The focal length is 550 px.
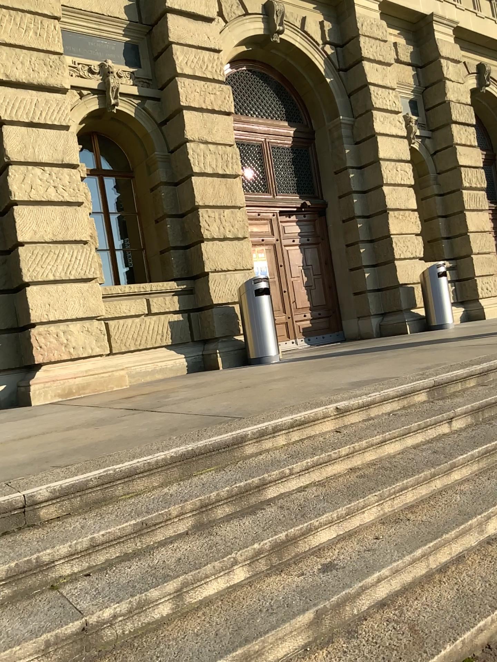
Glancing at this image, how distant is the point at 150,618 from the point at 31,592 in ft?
1.35

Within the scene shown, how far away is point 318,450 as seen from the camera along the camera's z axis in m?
2.88

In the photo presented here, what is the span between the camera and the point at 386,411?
3424mm

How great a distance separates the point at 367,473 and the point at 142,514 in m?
1.11

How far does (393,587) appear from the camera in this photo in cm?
207

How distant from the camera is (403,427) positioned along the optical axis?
129 inches

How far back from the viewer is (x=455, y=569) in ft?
7.15

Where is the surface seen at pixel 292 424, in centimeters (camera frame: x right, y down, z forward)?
(26, 57, 310)

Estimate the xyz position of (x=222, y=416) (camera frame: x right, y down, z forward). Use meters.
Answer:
(-0.15, 0.54, 3.23)

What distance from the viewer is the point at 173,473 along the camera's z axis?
2.55 m

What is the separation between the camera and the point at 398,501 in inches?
98.3

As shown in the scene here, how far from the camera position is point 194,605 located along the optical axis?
6.23 ft

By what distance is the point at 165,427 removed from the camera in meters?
3.08

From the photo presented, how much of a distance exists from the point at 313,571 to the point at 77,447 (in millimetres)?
1339

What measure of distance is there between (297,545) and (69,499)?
964mm

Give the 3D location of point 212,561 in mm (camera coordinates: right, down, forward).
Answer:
(-128, 868, 2008)

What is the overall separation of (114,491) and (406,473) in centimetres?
138
